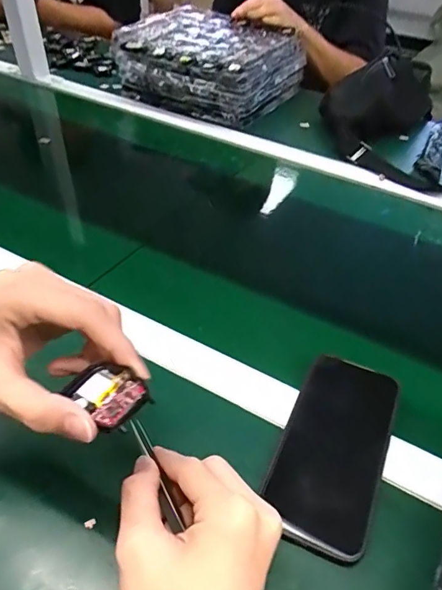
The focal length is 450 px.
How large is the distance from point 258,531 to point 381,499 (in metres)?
0.132

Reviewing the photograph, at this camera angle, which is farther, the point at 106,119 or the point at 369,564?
the point at 106,119

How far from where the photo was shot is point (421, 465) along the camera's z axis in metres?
0.341

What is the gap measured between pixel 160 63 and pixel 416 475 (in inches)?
28.72

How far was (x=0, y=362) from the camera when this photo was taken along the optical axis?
0.255 metres

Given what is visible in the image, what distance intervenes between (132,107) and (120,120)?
2.44 inches

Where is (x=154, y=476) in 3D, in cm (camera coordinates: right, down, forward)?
(-4.1, 11.2, 27.7)

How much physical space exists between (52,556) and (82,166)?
933mm

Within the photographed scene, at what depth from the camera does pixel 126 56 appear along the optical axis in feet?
2.725

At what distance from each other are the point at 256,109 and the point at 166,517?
716mm

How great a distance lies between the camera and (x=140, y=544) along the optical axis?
0.234 m

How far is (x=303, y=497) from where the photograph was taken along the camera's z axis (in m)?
0.310

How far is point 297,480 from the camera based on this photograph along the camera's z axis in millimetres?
318

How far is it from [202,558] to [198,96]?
74.8 centimetres

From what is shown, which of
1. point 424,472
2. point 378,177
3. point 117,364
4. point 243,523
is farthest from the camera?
point 378,177

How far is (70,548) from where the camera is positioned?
301mm

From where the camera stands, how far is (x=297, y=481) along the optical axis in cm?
31.8

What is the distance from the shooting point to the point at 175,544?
0.780 feet

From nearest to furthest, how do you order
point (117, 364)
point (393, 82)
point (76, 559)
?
point (117, 364) → point (76, 559) → point (393, 82)

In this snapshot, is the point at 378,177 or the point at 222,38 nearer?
the point at 378,177

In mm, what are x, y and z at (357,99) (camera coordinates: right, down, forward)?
(217, -308, 727)

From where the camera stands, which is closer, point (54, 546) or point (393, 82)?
point (54, 546)

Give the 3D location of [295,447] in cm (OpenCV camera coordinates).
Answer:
(5.7, 11.6, 33.8)
